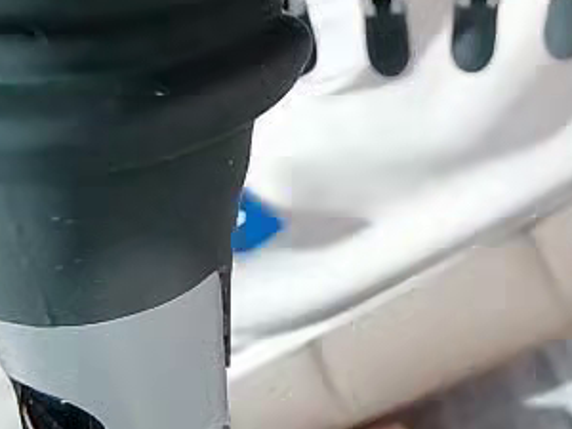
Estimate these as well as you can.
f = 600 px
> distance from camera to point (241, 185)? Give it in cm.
approximately 7.4 centimetres
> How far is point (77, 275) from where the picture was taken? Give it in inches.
approximately 2.7 inches
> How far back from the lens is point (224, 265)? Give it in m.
approximately 0.078 metres
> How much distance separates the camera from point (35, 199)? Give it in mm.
approximately 62 millimetres
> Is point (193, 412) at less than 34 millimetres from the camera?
no
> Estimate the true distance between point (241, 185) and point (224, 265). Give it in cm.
approximately 1.1 centimetres
